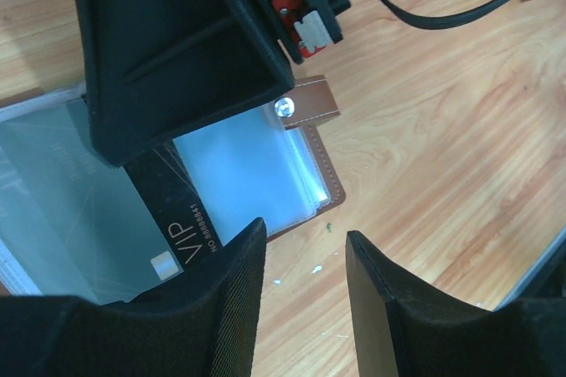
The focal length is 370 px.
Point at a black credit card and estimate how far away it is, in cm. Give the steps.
Pixel: (165, 201)
Endpoints: (153, 217), (197, 192)
Size in pixels = √((197 - 153)² + (217 - 192)²) = 51 px
Physical size ≈ 2.1 cm
Distance = focal length · physical size / size in pixels = 370 · 2.1 / 51 = 15.2 cm
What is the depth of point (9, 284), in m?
0.13
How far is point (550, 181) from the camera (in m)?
0.35
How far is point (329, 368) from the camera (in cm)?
22.4
